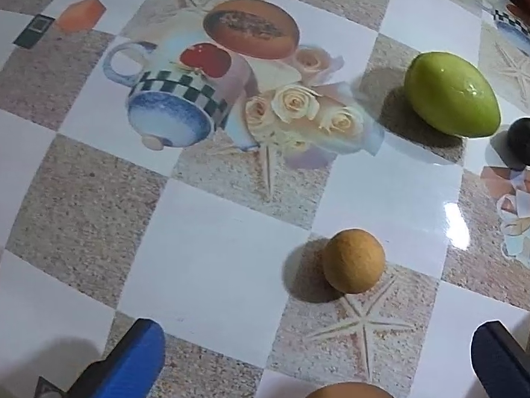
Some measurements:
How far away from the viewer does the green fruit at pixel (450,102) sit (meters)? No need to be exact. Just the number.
0.16

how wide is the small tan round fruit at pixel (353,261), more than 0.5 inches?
Yep

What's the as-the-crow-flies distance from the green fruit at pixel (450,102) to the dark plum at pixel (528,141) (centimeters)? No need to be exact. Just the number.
6

